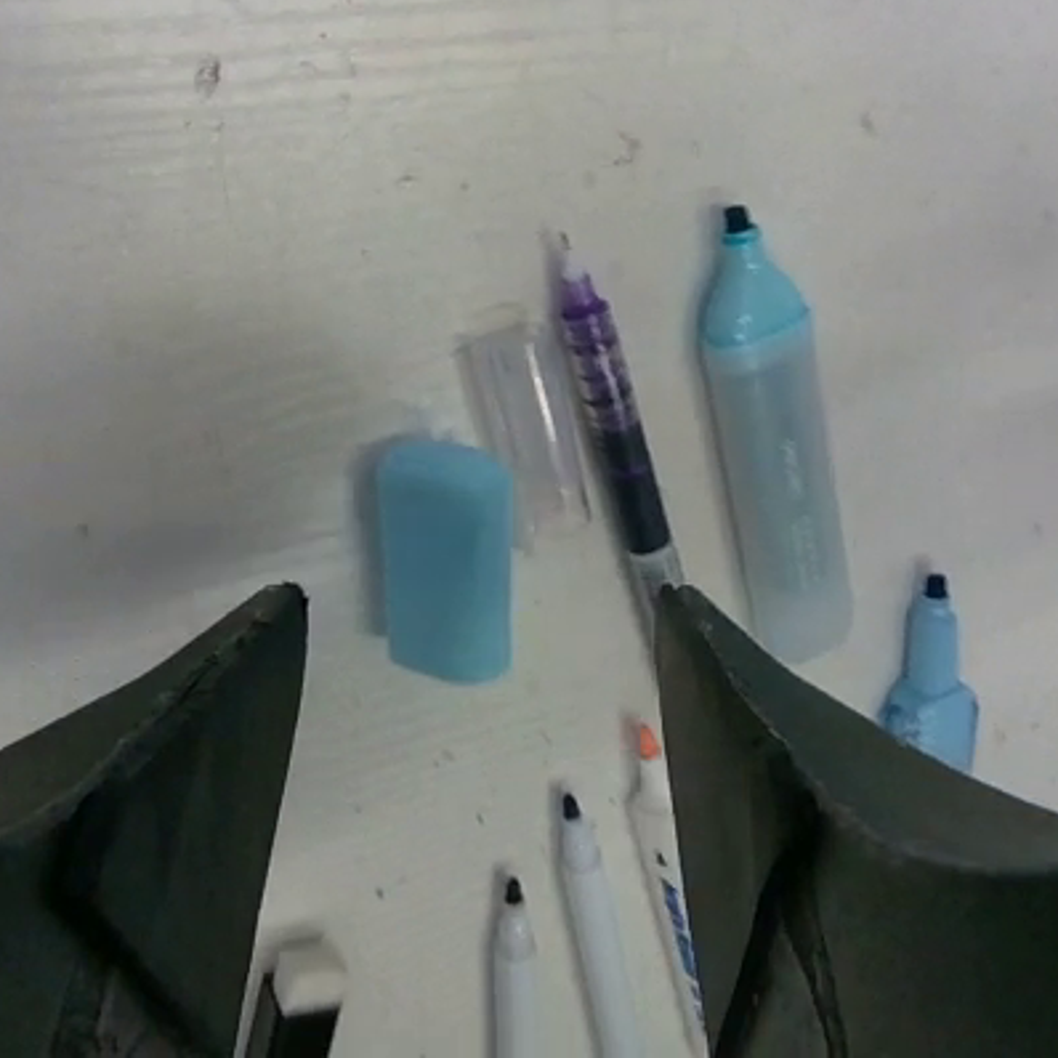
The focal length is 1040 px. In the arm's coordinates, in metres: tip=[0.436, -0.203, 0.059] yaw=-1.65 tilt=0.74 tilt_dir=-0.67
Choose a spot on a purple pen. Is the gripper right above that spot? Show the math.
Purple pen: pixel (583, 312)
Spot straight below the gripper: (424, 539)
Error right in the picture: about 0.034 m
Error up in the picture: about 0.034 m
Picture right, in the arm's axes = (cos(yaw), sin(yaw)) = (cos(-1.65), sin(-1.65)) = (-0.079, -0.997)
Picture up, in the arm's axes = (-sin(yaw), cos(yaw)) = (0.997, -0.079)
Move = error right * picture right + error up * picture up = 0.034 * (-0.079, -0.997) + 0.034 * (0.997, -0.079) = (0.031, -0.037) m
Goal = tip + move = (0.436, -0.203) + (0.031, -0.037) = (0.467, -0.240) m
Length of the move = sqrt(0.031^2 + (-0.037)^2) = 0.048 m
Lined up (within 0.02 m)? 0.048 >= 0.02, so no
